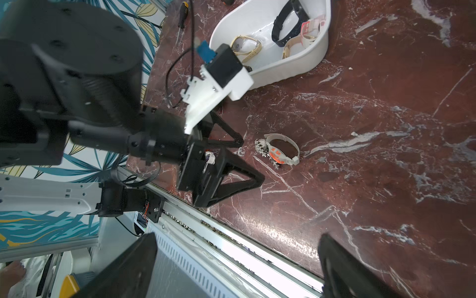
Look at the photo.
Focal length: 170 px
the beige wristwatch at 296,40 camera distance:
323 mm
